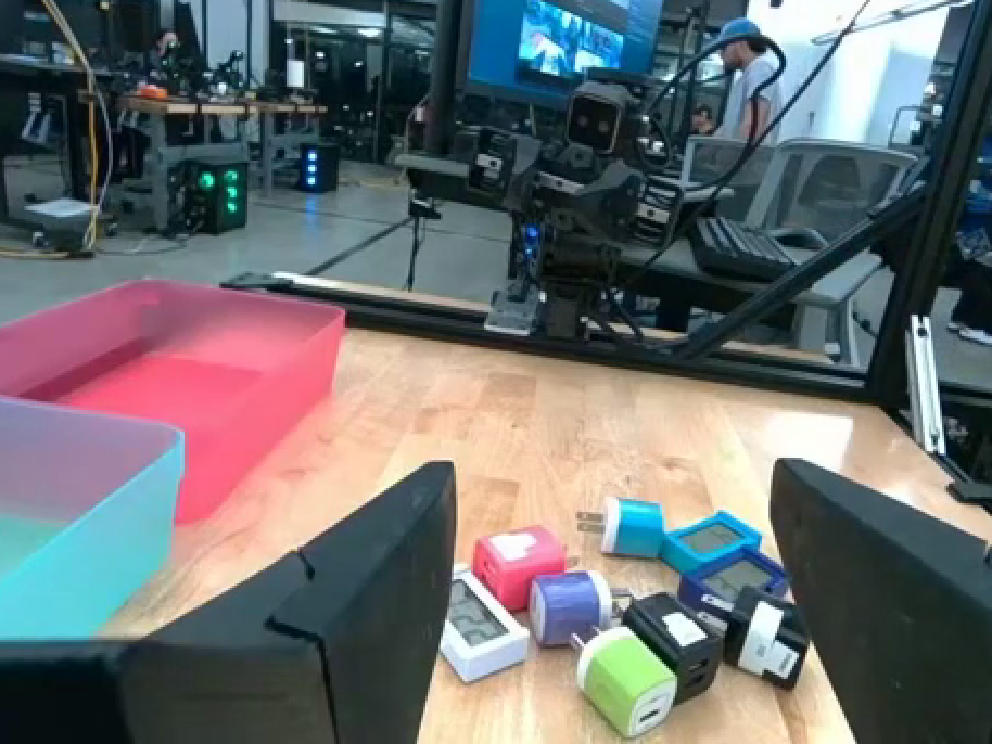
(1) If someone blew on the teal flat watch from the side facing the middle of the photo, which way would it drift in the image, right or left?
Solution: right
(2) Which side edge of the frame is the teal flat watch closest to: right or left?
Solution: right
